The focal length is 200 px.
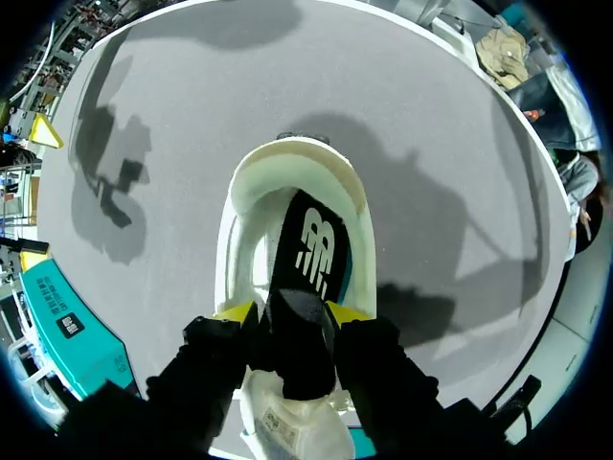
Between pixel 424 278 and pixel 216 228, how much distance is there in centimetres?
21.5

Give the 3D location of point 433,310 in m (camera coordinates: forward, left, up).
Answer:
(0.183, -0.154, -0.093)

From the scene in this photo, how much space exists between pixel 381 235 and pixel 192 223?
0.594 feet

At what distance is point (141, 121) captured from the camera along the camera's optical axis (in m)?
0.167

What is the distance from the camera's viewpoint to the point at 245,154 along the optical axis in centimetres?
17.1

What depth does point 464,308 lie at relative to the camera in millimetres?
183

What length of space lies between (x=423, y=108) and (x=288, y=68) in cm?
14.8

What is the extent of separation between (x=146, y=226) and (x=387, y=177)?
25.8cm

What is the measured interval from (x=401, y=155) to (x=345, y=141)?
0.057 m

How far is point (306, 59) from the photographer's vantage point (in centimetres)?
15.7

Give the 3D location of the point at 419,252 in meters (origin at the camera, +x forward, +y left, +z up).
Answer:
(0.176, -0.118, -0.023)

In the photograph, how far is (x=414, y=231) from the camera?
0.571 ft

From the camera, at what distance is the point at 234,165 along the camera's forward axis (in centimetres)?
17.2

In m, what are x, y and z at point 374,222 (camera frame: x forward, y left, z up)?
(0.174, -0.067, 0.006)

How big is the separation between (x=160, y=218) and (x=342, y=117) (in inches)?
8.27

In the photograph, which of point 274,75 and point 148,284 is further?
point 148,284

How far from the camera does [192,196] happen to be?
177 mm

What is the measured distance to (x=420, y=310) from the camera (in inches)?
7.23

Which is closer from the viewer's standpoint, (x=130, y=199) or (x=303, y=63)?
(x=303, y=63)

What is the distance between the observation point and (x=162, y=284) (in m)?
0.189

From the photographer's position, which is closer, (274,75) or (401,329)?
(274,75)
